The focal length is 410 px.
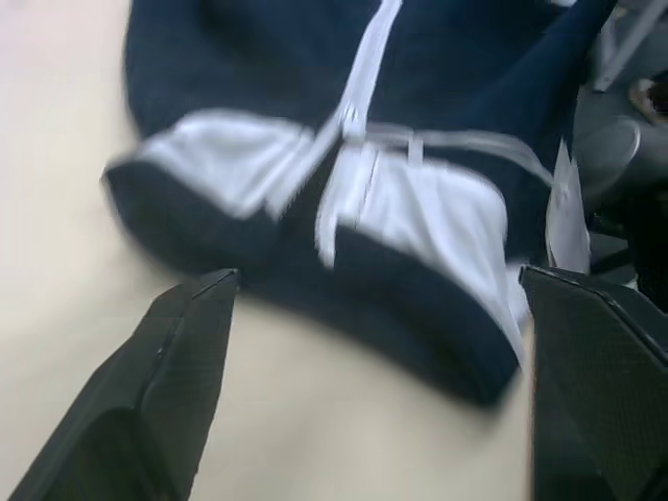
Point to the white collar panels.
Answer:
(419, 213)

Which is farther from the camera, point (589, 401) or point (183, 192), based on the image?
point (183, 192)

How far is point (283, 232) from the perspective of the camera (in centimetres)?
17.9

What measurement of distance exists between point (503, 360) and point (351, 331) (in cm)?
6.2

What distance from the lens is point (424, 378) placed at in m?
0.166

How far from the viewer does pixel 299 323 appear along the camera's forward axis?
0.556 ft

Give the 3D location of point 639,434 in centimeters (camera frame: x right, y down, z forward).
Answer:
(4.7, 2.8, 6.2)

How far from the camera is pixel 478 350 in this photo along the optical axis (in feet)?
0.544

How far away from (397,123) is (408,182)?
4.2cm

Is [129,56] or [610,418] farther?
[129,56]

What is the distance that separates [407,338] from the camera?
0.552 feet

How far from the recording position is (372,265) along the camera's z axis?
0.570ft

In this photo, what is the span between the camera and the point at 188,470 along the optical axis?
6.9 cm

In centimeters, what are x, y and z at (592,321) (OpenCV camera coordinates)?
(4.7, 1.3, 7.3)

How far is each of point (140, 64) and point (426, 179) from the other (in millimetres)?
176

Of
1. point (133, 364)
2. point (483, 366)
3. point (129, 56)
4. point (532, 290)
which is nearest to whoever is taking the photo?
point (133, 364)

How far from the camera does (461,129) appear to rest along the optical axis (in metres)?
0.215

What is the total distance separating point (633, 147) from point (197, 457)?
0.492 m
